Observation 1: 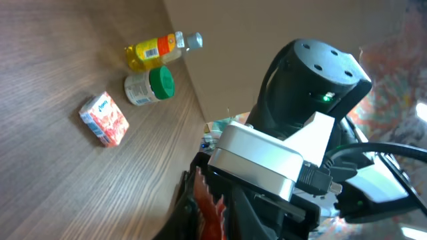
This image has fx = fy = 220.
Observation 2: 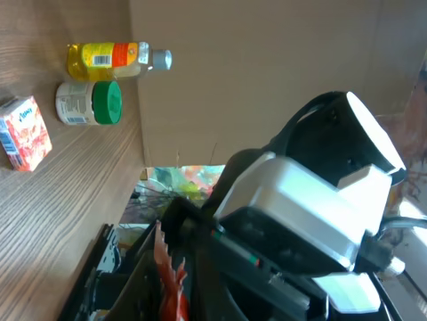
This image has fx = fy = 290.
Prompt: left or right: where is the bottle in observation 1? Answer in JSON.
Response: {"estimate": "left"}

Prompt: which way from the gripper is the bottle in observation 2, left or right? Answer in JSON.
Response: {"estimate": "left"}

